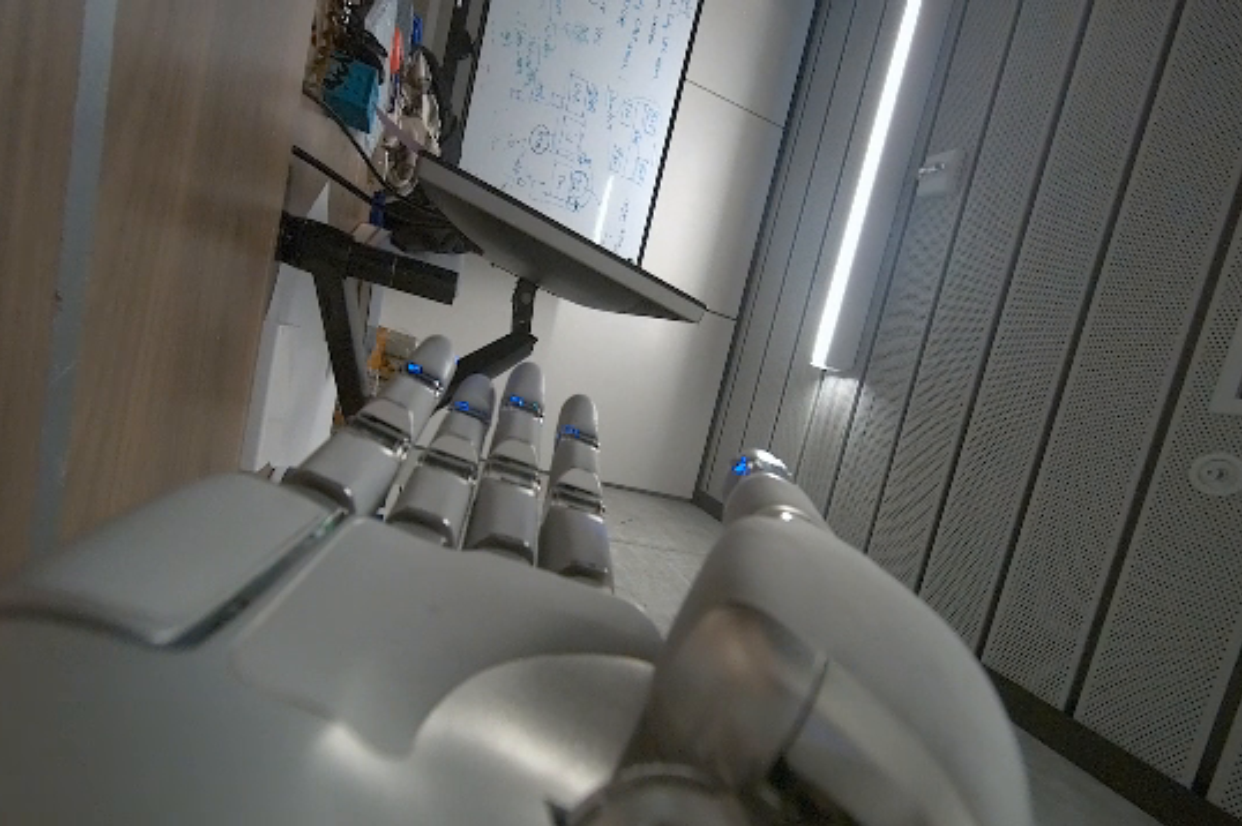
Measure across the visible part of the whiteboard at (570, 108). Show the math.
Real span ≈ 75.7 cm
Opposite edges: (475, 86), (668, 131)
Apparent span = √((668 − 475)² + (131 − 86)²) = 198 px
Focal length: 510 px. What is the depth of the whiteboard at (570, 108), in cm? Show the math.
Depth = focal length × real span / apparent span = 510 × 75.7 / 198 = 195.0 cm
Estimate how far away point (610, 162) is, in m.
2.024
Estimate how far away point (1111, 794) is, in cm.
101.2
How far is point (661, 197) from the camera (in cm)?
237.8
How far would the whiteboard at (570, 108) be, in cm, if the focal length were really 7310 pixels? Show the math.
Depth = focal length × real span / apparent span = 7310 × 75.7 / 198 = 2794.8 cm
